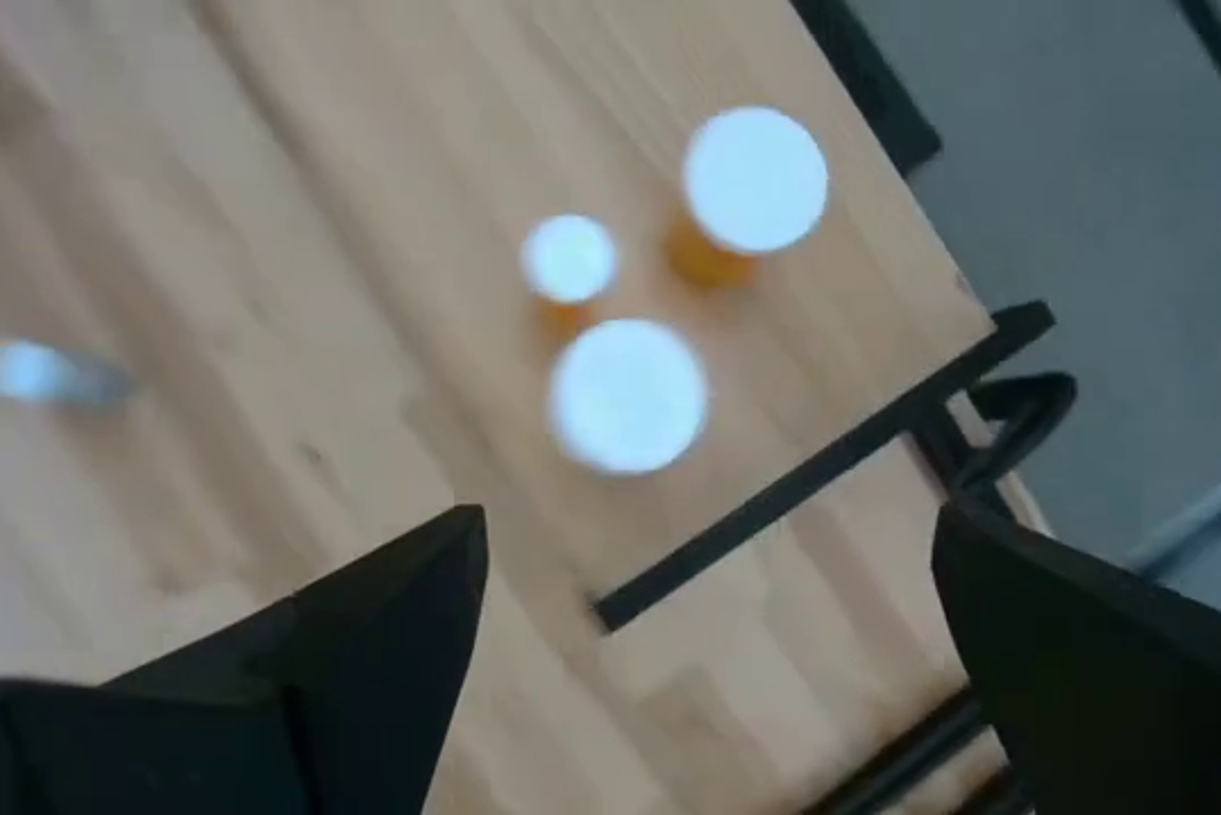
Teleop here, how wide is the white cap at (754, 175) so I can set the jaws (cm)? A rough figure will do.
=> 4 cm
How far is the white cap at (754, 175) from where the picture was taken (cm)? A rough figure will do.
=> 23 cm
